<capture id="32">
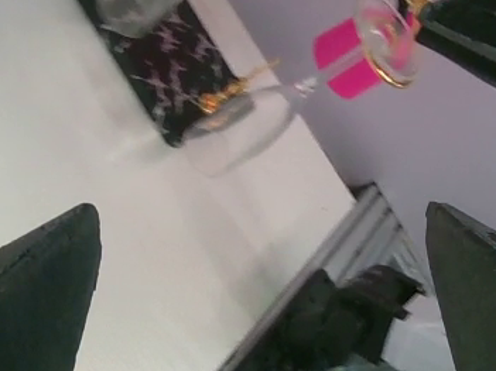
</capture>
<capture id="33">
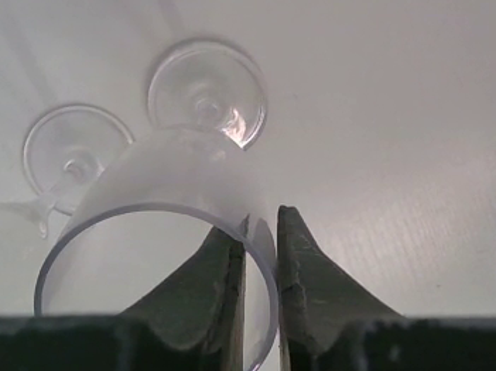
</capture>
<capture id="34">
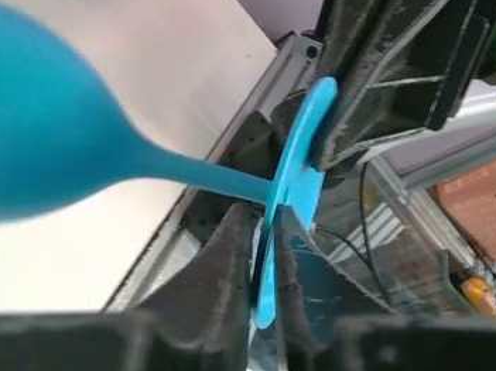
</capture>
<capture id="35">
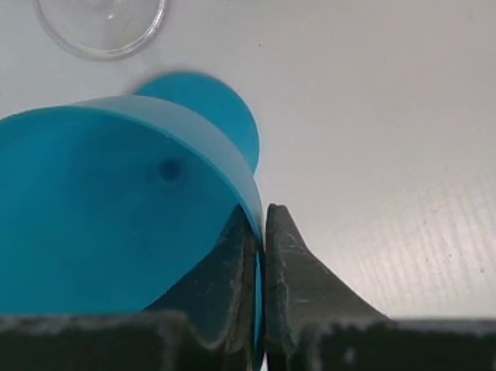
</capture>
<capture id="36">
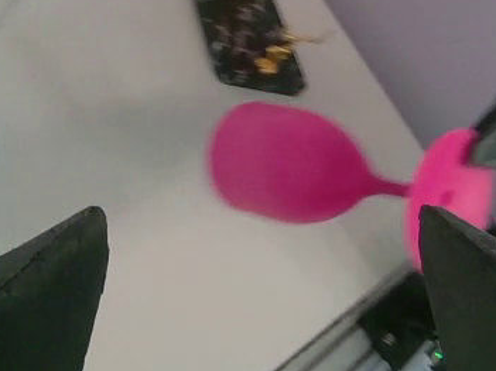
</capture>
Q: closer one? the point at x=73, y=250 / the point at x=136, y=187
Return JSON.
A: {"value": "point at x=73, y=250"}
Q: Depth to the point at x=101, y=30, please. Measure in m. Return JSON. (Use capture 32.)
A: {"value_m": 0.570}
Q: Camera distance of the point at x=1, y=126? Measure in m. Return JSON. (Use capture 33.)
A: {"value_m": 0.327}
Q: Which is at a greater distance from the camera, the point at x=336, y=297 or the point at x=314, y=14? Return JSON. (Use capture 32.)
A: {"value": "point at x=314, y=14"}
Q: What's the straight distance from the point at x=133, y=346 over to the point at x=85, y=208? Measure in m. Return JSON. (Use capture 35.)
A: {"value_m": 0.152}
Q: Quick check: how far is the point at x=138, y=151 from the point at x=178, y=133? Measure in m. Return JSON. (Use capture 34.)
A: {"value_m": 0.383}
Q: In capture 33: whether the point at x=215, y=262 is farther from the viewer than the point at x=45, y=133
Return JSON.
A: {"value": false}
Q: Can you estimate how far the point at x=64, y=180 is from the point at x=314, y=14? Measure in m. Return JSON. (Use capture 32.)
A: {"value_m": 0.419}
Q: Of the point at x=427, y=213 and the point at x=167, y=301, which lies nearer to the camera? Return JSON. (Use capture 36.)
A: {"value": "point at x=427, y=213"}
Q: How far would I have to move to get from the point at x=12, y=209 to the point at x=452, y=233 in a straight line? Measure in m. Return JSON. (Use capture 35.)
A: {"value_m": 0.215}
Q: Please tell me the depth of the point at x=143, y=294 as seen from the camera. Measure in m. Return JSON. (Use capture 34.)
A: {"value_m": 0.446}
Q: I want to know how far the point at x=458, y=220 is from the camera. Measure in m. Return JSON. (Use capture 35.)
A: {"value_m": 0.283}
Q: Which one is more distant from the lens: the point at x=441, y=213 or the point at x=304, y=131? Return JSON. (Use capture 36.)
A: {"value": "point at x=304, y=131"}
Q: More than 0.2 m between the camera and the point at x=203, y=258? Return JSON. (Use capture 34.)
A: {"value": false}
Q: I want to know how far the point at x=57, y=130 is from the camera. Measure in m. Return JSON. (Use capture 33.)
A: {"value_m": 0.326}
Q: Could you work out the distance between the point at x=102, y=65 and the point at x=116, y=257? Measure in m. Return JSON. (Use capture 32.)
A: {"value_m": 0.201}
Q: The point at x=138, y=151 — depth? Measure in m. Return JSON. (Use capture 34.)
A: {"value_m": 0.167}
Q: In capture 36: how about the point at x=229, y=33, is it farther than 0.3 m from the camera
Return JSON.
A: {"value": true}
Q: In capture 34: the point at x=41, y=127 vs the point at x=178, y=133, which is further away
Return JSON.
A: {"value": "point at x=178, y=133"}
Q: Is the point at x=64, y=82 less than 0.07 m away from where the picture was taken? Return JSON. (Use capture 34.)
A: {"value": false}
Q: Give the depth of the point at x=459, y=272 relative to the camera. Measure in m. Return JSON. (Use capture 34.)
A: {"value_m": 0.873}
